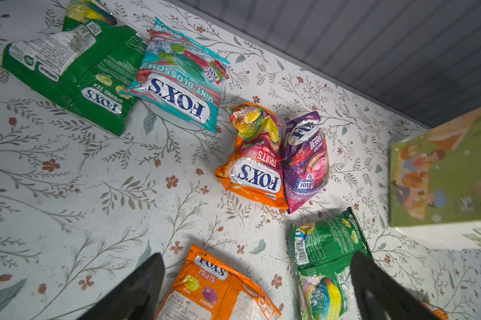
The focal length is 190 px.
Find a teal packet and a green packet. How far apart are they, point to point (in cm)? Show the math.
Teal packet: pixel (179, 80), depth ≈ 26.6 cm
Green packet: pixel (78, 64), depth ≈ 22.3 cm
Offset in the image plane ≈ 10.2 cm
Depth offset = 26.6 - 22.3 = 4.3 cm
Distance = sqrt(offset in the image plane^2 + depth offset^2) = sqrt(10.2^2 + 4.3^2) = 11.1 cm
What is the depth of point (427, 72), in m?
0.504
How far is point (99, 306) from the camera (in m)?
0.063
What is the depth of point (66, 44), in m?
0.217
